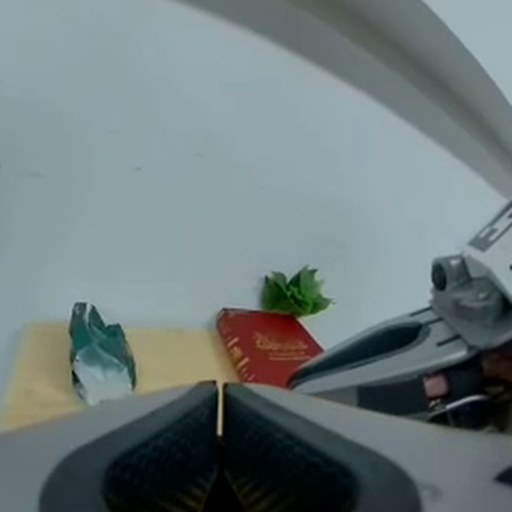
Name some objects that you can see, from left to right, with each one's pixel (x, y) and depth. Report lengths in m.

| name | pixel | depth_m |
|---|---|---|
| teal plastic bag | [103, 364] | 0.357 |
| red book | [266, 348] | 0.536 |
| green plant | [301, 295] | 0.689 |

